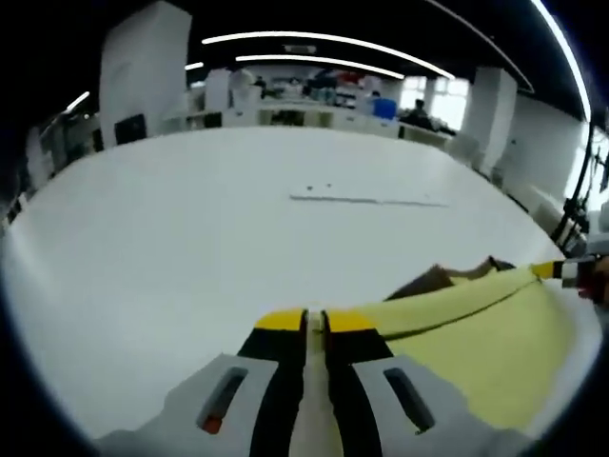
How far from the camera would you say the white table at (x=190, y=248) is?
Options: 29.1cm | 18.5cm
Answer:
18.5cm
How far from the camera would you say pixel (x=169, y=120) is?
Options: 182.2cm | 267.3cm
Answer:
182.2cm
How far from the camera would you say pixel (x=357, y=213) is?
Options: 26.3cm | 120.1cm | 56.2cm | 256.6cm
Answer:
26.3cm
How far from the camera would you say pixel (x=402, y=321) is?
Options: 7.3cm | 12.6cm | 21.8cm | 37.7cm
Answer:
12.6cm
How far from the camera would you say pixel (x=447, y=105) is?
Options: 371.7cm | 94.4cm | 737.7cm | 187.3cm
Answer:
371.7cm
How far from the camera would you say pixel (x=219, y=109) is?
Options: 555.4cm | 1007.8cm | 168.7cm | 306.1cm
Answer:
168.7cm
